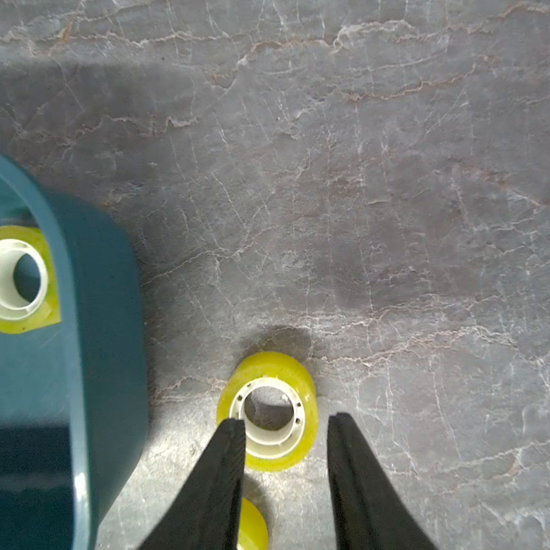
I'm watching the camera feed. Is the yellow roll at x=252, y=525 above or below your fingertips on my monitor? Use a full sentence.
The yellow roll at x=252, y=525 appears below the fingertips in the photo.
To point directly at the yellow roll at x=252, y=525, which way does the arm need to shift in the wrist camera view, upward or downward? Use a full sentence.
Per the wrist feed, pointing the jaws at the yellow roll at x=252, y=525 needs a move down.
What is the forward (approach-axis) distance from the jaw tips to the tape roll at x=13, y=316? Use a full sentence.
The fingertips would come level with the tape roll at x=13, y=316 after a forward move of 5.8 centimetres.
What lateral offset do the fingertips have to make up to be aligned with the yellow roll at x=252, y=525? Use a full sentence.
Seen from the wrist camera, the yellow roll at x=252, y=525 is offset from the fingertips by 1.8 centimetres to the left.
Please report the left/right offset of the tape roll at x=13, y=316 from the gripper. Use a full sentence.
With respect to the gripper tips, the lateral displacement of the tape roll at x=13, y=316 is 13.2 centimetres to the left.
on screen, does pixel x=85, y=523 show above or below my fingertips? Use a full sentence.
In the camera image, pixel x=85, y=523 is below the fingertips.
